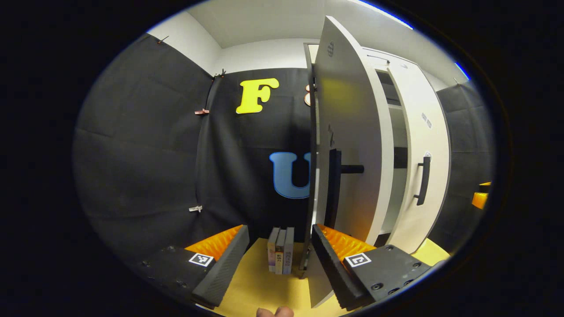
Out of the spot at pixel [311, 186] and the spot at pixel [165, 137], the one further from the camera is the spot at pixel [165, 137].
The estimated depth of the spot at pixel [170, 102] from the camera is 543 mm.
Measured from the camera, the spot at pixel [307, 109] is 889 mm away.
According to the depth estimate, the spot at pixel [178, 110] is 624 mm from the camera.
